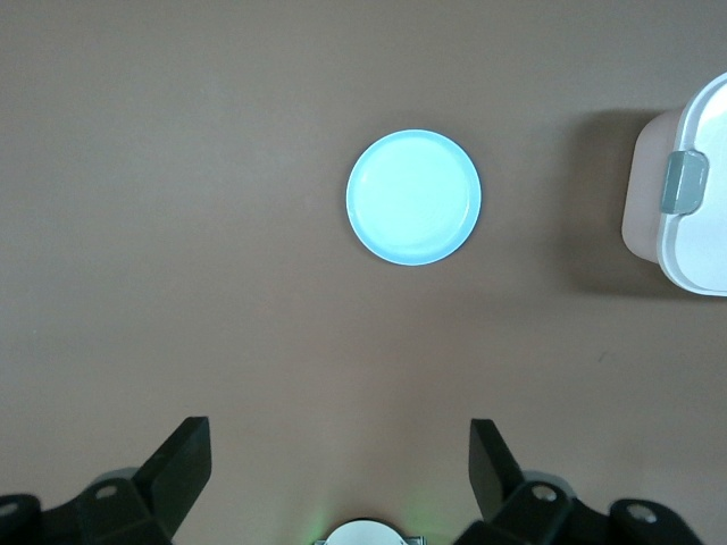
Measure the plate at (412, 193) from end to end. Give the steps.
True span ~ 18.4 cm
Opposite edges: (414, 130), (414, 265)
Apparent span = 265 - 130 = 135 px
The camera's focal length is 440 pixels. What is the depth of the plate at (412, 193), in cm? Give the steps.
Distance from the camera = focal length * true span / apparent span = 440 * 18.4 / 135 = 60.0 cm
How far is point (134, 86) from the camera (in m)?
0.608
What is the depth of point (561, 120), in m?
0.594
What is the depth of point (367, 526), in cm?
72.2
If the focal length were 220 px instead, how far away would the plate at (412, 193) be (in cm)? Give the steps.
Distance from the camera = focal length * true span / apparent span = 220 * 18.4 / 135 = 30.0 cm
